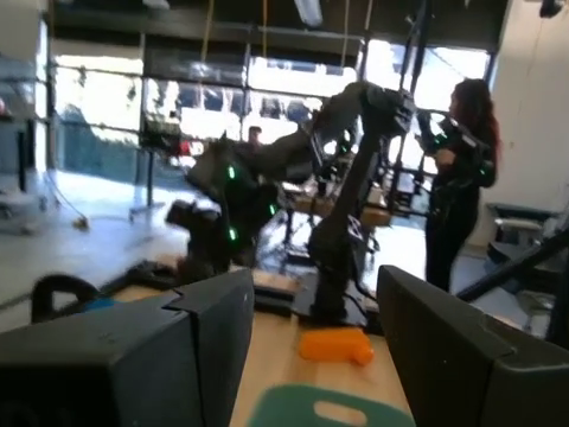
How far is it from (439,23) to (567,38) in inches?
52.71

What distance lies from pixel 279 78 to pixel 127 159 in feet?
6.351

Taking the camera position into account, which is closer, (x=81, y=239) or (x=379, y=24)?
(x=81, y=239)

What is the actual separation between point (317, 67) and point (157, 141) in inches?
75.53

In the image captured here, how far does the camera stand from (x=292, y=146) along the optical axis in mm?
514

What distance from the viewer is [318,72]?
4.200 m

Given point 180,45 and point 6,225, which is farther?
point 180,45

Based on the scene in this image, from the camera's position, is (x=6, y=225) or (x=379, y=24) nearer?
(x=6, y=225)

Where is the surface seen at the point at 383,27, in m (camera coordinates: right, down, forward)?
(1.053, -1.977, 4.096)

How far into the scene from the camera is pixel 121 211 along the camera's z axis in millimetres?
4160

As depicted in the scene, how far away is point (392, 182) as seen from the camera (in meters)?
2.191

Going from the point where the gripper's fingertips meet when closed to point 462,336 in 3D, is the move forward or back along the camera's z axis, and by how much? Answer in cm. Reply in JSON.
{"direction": "back", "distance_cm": 4.4}

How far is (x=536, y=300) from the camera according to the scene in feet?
7.256

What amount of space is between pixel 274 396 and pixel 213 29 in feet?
14.811

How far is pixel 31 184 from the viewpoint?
401.4cm

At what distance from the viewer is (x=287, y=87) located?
421.5 centimetres

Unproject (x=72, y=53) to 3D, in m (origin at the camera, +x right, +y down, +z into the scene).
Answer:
(-2.465, -1.856, 4.403)

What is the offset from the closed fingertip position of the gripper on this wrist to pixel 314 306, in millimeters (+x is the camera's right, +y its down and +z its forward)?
(44, 142, 557)

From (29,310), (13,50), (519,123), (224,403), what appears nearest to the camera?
(224,403)

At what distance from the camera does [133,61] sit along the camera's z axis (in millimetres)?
4325

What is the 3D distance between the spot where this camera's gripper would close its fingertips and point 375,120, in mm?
557

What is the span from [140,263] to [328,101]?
18.49 inches

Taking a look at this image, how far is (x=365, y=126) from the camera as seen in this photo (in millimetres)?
628

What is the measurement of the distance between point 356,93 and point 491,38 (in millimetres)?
4786

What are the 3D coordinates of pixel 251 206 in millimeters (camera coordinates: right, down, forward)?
(-41, -8, 478)

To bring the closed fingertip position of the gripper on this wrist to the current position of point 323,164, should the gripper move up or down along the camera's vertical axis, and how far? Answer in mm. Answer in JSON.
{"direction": "up", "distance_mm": 87}

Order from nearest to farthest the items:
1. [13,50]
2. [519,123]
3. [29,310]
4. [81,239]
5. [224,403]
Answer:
[224,403] → [29,310] → [81,239] → [13,50] → [519,123]
